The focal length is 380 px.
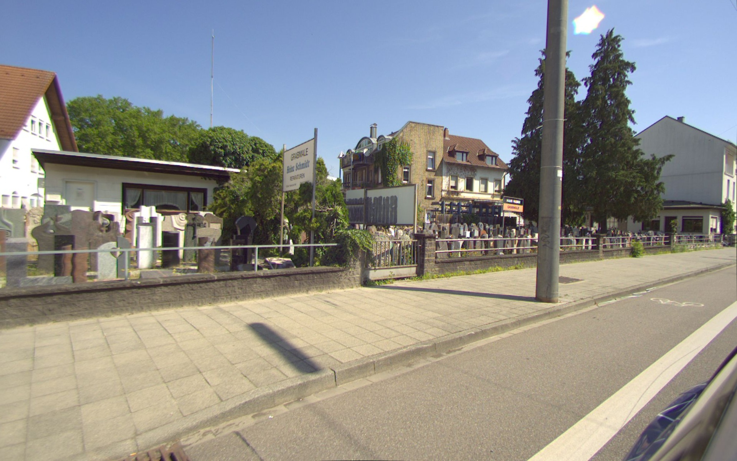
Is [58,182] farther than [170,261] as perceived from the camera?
Yes

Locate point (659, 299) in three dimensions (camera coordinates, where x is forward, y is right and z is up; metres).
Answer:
(8.24, 6.40, -1.51)

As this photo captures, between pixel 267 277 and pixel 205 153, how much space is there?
11.5 meters

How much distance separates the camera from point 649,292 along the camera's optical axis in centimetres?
914

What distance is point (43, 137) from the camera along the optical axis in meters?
31.4

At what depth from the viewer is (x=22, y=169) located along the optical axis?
12.7 m

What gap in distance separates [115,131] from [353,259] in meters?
79.6

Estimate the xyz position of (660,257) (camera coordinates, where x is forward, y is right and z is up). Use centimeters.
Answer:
(1750, 1365, -141)

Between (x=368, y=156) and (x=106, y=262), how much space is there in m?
37.6

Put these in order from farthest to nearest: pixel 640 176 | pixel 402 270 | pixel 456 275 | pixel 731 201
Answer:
pixel 731 201
pixel 640 176
pixel 456 275
pixel 402 270

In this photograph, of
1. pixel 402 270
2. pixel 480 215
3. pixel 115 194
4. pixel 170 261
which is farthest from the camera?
pixel 480 215

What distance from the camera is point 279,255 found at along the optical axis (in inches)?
376

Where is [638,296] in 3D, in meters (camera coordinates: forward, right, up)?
(8.43, 6.07, -1.50)

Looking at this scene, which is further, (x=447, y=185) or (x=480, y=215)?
(x=447, y=185)

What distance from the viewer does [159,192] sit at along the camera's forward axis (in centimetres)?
1532

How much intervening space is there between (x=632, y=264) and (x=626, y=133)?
16535 millimetres

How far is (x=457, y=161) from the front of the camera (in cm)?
4425

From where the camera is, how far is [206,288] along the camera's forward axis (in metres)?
5.75

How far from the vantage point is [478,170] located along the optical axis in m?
45.9

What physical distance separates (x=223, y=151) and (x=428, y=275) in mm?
11251

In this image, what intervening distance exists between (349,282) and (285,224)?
1.69 meters

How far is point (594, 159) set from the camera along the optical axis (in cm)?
2686

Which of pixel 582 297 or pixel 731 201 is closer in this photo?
pixel 582 297
